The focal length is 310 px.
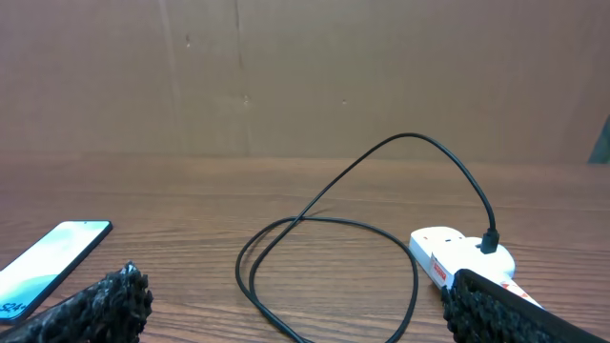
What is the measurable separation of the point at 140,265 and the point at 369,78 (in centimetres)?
46.6

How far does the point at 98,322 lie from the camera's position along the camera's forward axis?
0.236ft

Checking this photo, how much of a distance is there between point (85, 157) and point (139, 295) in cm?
71.7

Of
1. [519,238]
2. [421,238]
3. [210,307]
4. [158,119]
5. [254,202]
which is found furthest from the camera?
[158,119]

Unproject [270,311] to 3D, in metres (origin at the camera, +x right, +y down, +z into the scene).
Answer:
(-0.031, 0.137, 0.300)

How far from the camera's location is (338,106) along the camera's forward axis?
23.29 inches

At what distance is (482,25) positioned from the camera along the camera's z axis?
19.99 inches

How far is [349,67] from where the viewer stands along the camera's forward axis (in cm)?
56.0

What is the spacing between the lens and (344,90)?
1.897 ft

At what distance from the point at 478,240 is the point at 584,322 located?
0.110 m

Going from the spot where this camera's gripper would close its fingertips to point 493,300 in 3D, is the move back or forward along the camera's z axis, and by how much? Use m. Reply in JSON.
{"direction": "back", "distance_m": 0.021}

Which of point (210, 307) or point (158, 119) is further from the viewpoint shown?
point (158, 119)

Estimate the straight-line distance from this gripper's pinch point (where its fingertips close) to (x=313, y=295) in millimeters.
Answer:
240

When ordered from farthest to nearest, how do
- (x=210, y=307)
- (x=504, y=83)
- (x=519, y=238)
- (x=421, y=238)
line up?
1. (x=504, y=83)
2. (x=519, y=238)
3. (x=421, y=238)
4. (x=210, y=307)

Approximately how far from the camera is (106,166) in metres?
0.620

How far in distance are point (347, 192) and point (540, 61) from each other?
40.0cm

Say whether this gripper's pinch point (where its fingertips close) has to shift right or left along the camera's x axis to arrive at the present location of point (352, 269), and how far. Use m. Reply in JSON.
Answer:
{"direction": "right", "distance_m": 0.056}

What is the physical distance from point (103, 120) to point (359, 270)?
0.619 metres

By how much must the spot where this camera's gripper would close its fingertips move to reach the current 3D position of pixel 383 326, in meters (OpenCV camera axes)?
(0.075, 0.108, 0.188)

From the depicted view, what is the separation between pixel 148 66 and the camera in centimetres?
59.9

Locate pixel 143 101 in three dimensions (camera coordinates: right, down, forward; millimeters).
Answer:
(-325, -141, 630)

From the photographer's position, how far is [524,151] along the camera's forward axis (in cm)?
58.8

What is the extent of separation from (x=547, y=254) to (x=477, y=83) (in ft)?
1.038

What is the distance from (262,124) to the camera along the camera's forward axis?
622 millimetres

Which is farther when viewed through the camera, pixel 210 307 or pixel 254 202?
pixel 254 202

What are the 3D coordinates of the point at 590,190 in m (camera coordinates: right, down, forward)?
(0.461, 0.032, 0.490)
